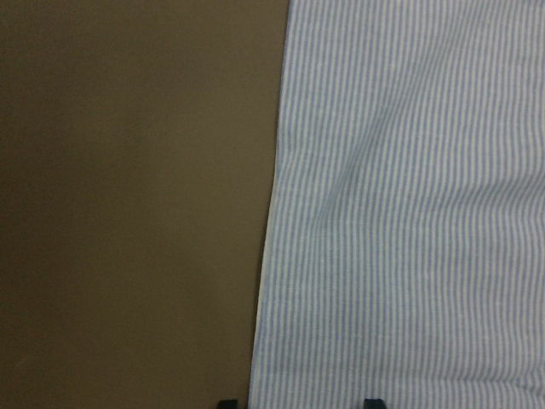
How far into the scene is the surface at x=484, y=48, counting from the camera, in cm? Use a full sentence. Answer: In camera coordinates, the surface at x=484, y=48 has a depth of 15.7 cm.
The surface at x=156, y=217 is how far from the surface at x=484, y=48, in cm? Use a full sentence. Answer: The distance separating the surface at x=484, y=48 and the surface at x=156, y=217 is roughly 14.6 cm.
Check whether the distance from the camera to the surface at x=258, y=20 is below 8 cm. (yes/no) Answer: No.
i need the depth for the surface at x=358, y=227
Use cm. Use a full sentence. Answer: Relative to the camera, the surface at x=358, y=227 sits at a depth of 14.9 cm.
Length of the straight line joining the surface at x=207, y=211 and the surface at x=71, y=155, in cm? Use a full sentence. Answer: The surface at x=207, y=211 and the surface at x=71, y=155 sit about 5.8 cm from each other.
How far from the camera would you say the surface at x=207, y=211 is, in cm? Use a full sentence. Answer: Seen from the camera, the surface at x=207, y=211 lies at a depth of 15.4 cm.
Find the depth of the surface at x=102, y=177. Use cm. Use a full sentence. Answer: The z-distance from the camera to the surface at x=102, y=177 is 15.5 cm.
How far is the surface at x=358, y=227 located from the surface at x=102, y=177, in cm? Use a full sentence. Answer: In the real scene, the surface at x=358, y=227 and the surface at x=102, y=177 are separated by 10.1 cm, point to point.
